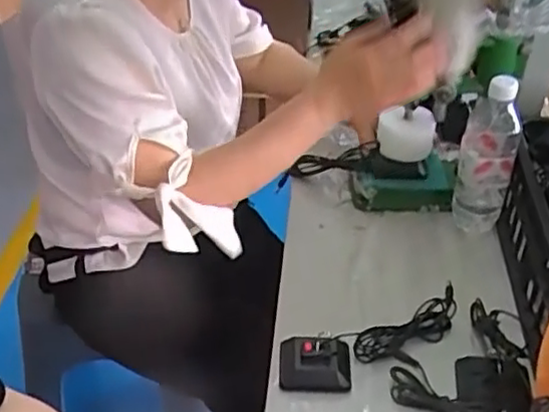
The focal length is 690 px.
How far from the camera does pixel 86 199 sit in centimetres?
91.5

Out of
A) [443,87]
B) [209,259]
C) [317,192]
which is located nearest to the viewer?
[443,87]

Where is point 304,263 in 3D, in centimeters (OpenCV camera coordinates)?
(4.5, 8.7, 103.6)

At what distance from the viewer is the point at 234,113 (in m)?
1.028

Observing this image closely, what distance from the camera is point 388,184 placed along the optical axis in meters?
1.036

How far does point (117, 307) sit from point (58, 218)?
0.179 meters

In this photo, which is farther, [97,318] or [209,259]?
[97,318]

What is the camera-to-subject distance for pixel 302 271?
3.408 ft

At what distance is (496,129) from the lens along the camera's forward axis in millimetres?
918

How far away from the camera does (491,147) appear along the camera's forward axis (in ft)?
3.134

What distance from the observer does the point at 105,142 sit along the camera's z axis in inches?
30.26

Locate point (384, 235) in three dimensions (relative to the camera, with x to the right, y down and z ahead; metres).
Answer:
(0.165, 0.044, 1.025)

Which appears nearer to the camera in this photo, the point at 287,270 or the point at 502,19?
the point at 502,19

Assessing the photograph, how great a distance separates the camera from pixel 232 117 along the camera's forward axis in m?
1.031

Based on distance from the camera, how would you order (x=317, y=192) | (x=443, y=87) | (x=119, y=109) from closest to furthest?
(x=119, y=109)
(x=443, y=87)
(x=317, y=192)

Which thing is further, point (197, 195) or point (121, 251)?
point (121, 251)

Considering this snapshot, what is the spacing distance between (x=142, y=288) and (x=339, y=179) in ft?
1.131

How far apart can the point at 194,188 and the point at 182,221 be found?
0.144ft

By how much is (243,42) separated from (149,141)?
1.726ft

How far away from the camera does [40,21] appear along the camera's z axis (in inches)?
28.72

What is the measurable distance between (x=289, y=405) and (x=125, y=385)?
53.7 cm

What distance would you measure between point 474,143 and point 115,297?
1.895 feet

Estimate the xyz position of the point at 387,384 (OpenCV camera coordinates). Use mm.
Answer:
(125, 197, 760)
